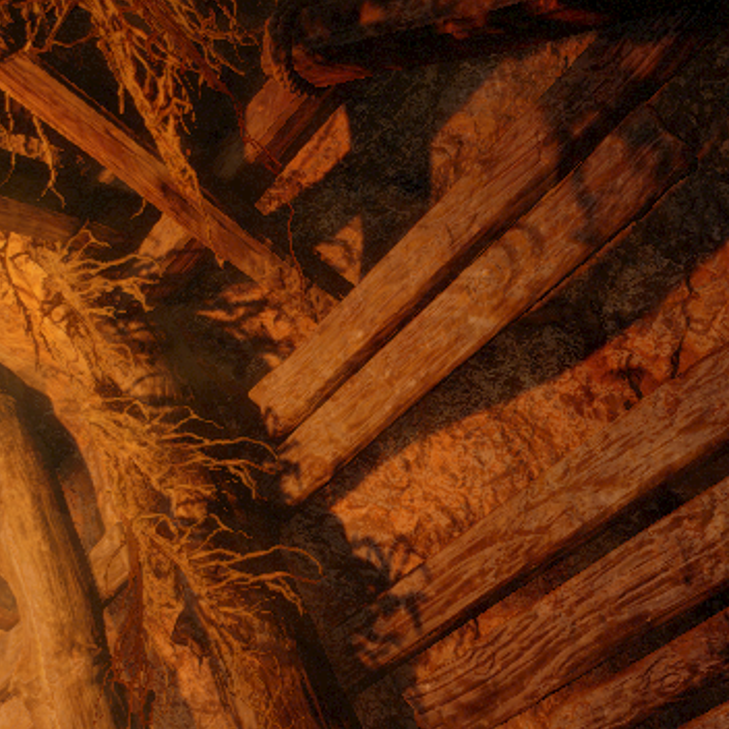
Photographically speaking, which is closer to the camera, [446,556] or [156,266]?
[446,556]

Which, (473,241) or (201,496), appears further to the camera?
(201,496)

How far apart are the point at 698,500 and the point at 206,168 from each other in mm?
2033

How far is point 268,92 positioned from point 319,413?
1.16 metres

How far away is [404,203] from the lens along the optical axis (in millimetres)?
2927

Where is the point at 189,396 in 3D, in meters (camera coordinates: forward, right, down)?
(2.76, -0.66, 0.14)

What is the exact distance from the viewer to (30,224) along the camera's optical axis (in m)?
2.70

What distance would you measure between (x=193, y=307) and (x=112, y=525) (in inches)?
46.9

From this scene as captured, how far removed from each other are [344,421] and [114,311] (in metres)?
1.13

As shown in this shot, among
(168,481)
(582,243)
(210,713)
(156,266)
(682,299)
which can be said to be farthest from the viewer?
(210,713)

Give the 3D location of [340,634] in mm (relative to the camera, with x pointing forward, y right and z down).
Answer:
(2405, -73, 984)

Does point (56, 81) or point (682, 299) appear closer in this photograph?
point (682, 299)

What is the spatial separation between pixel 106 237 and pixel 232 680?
1.76 metres

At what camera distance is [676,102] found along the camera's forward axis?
2196 millimetres

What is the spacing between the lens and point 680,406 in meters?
1.72

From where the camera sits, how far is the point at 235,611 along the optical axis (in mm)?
2314

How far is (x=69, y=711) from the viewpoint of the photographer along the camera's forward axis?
9.44 ft

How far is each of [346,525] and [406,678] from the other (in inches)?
23.9

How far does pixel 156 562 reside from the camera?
8.24 feet

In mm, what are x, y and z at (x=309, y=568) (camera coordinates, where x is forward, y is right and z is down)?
(2715, -204, 829)

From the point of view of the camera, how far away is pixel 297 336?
9.95 ft

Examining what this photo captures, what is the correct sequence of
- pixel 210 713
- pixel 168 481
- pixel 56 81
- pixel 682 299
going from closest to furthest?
pixel 682 299 → pixel 56 81 → pixel 168 481 → pixel 210 713

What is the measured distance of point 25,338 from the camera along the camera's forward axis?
3.52 meters
